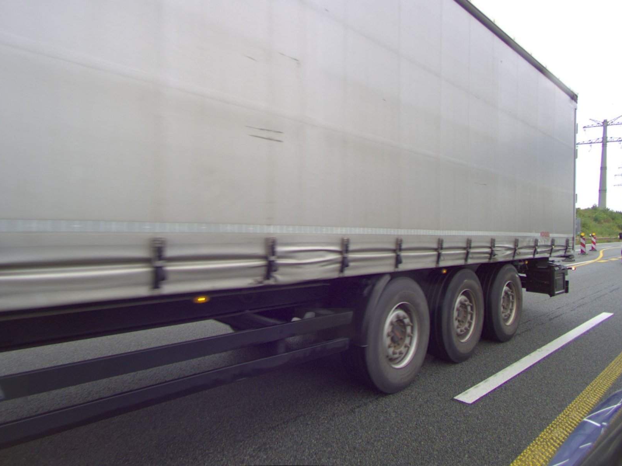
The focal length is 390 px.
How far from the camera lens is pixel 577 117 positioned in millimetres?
7325

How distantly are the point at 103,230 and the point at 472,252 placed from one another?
389 centimetres

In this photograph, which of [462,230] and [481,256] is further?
[481,256]

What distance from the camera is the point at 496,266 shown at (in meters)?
4.93

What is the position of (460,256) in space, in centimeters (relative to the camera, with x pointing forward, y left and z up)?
(426, -159, -24)

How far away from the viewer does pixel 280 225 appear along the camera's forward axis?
240 cm

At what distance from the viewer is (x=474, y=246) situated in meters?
4.47

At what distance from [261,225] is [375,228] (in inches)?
45.1

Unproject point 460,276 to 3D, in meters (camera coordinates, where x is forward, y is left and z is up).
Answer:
(4.39, -1.64, -0.46)

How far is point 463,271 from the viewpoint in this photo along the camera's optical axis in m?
4.54

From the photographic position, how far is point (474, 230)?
446 centimetres

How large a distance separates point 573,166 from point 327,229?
6.45m

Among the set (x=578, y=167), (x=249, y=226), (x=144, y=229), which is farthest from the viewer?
(x=578, y=167)

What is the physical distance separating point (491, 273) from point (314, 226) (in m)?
3.51

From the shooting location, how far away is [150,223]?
1.85m

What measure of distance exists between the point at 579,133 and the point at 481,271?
435cm

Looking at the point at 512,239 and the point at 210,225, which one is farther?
the point at 512,239

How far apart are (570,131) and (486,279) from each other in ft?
12.5

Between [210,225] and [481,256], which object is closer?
[210,225]

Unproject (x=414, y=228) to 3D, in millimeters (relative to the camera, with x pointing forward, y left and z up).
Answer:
(3560, -928, 45)

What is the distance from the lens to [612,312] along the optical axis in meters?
7.47

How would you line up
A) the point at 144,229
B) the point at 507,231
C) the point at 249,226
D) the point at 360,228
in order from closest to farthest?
the point at 144,229
the point at 249,226
the point at 360,228
the point at 507,231

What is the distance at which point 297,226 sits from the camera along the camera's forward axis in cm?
250
